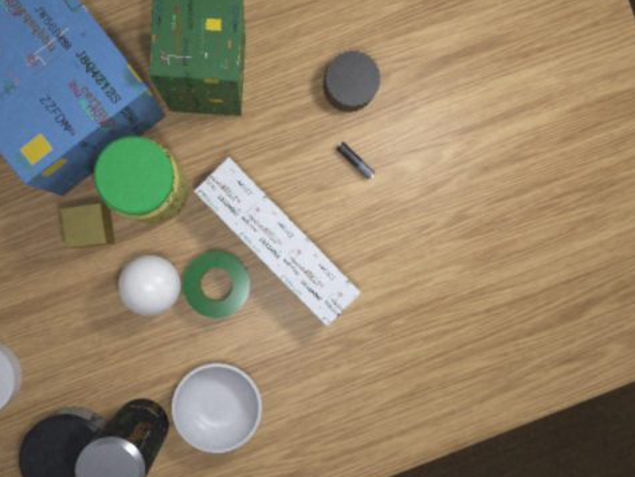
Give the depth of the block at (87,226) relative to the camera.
53 cm
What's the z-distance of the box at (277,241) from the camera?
55 cm
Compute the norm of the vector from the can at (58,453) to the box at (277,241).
28 cm
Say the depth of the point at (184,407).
56 cm
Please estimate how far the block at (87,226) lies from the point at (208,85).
17 cm
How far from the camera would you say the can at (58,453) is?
52 cm
